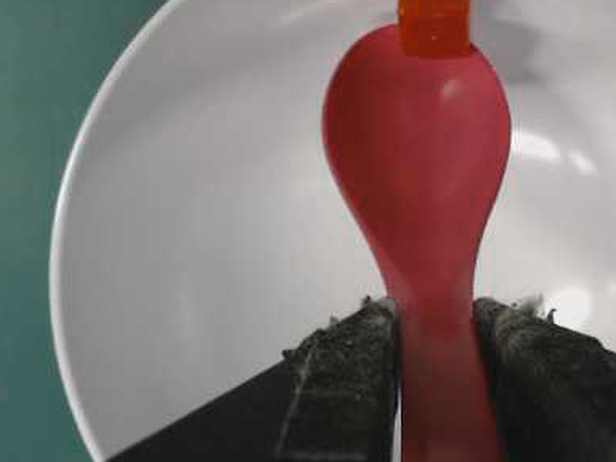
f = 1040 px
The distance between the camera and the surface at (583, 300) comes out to 10.0 in.
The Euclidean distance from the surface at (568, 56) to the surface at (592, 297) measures 2.3 in.
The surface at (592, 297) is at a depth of 9.9 in.
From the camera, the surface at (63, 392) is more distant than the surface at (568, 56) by 2.4 in.
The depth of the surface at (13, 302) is 11.7 in.
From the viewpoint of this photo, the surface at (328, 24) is 9.4 in away.
